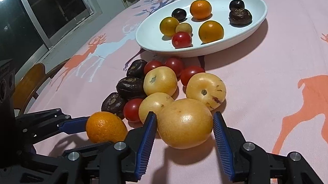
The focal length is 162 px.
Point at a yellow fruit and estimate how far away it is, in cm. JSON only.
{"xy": [185, 123], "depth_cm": 11.0}
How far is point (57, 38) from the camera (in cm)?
105.2
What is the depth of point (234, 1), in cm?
29.0
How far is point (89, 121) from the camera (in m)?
0.141
